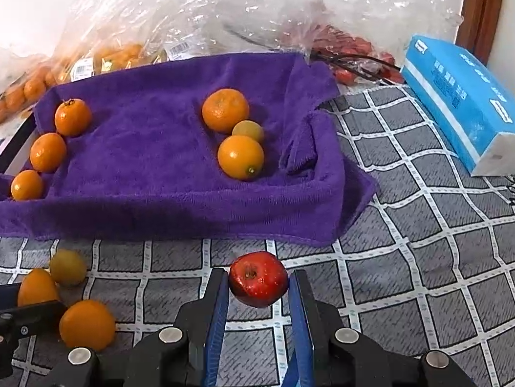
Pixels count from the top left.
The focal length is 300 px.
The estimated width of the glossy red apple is 22 mm.
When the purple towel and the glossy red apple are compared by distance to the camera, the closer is the glossy red apple.
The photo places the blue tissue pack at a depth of 179 mm.
